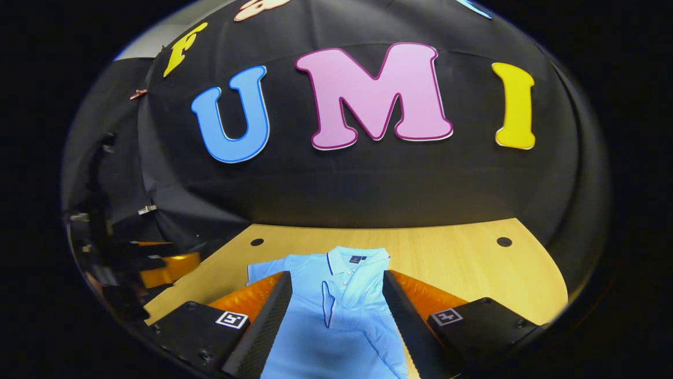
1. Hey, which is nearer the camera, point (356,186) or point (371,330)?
Point (371,330).
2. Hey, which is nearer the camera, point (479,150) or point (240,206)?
Point (479,150).
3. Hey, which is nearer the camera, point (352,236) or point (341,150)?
Point (341,150).
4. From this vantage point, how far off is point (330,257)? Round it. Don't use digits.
Fifty centimetres.
